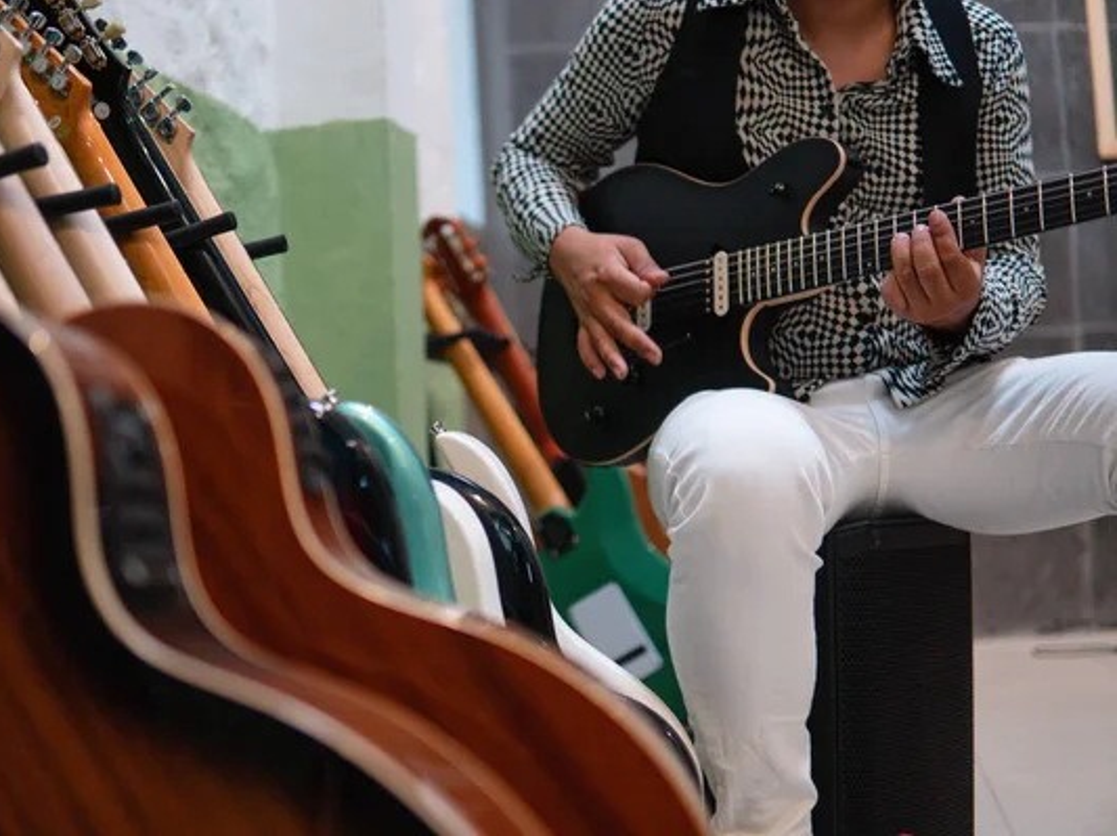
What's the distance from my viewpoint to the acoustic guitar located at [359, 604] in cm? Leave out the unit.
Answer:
121
